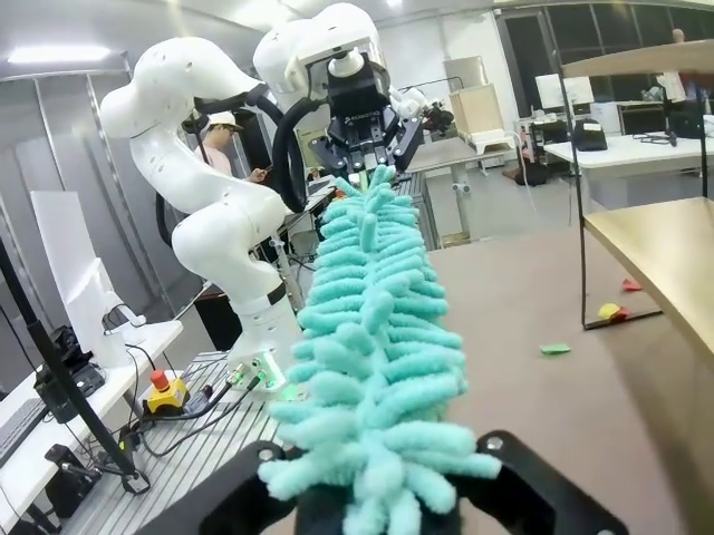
Is point (161, 272) more distant from the camera than 800cm? (yes/no) no
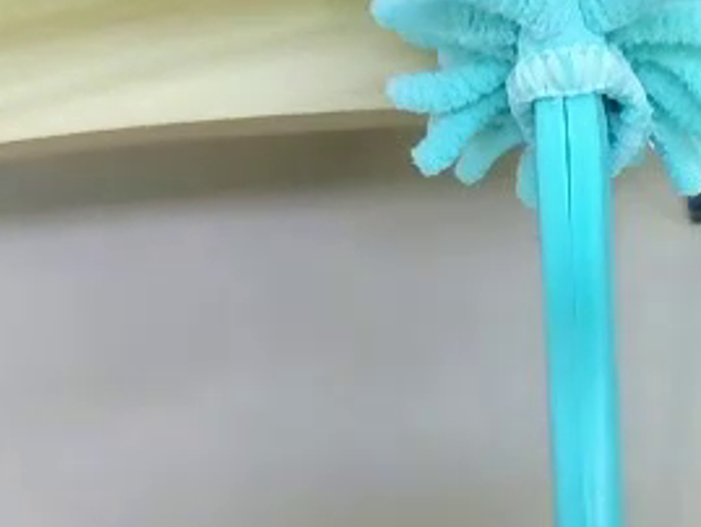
Is point (334, 264) more distant from the camera than 10cm? (yes/no) yes
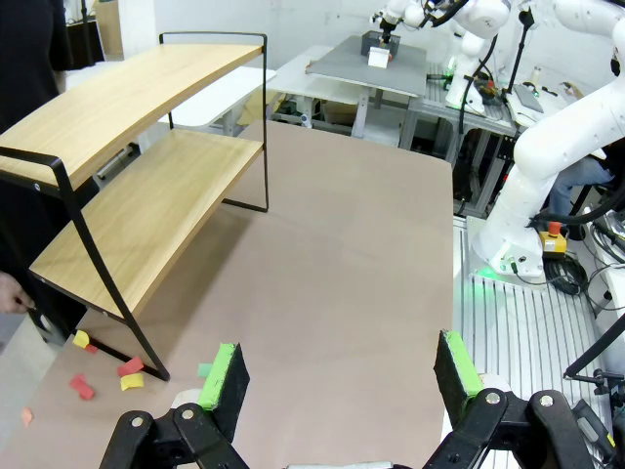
Is the shelf at (136, 185) more distant from the camera than 24cm? (yes/no) yes
